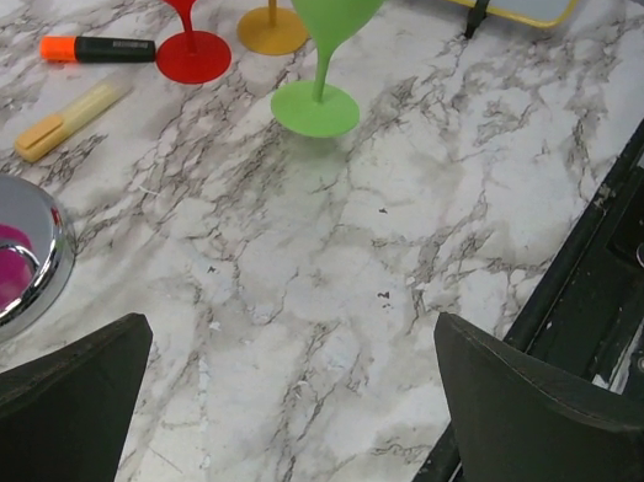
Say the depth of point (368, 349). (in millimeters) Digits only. 359
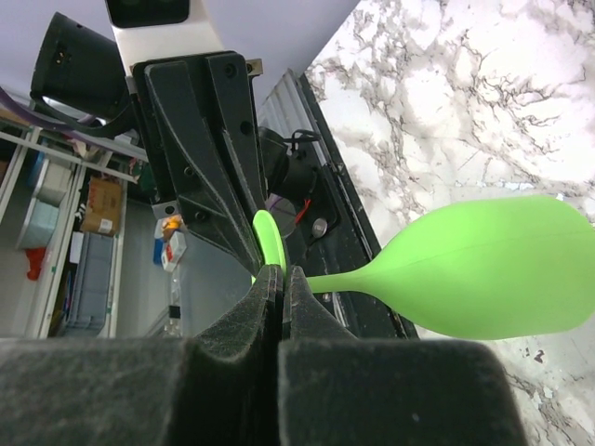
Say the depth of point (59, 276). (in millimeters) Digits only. 1982
